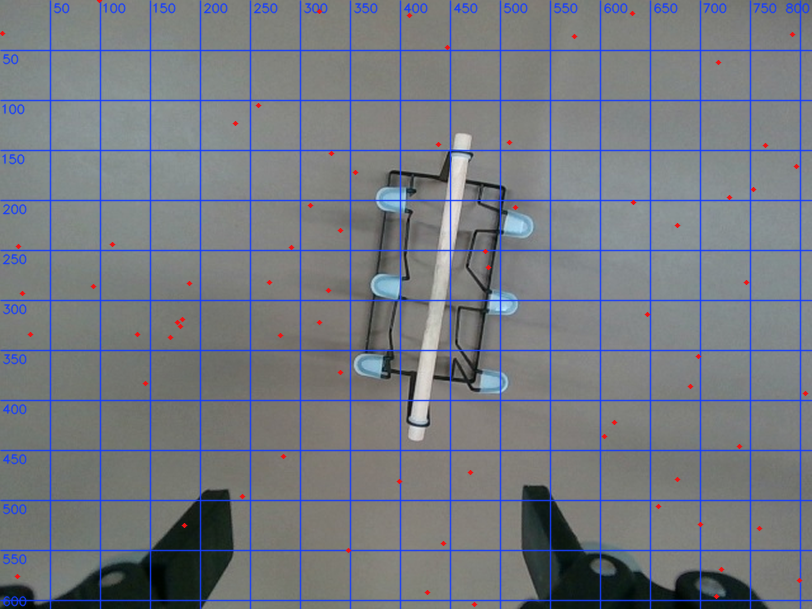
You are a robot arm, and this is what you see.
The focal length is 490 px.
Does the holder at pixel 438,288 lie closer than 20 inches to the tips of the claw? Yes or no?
yes
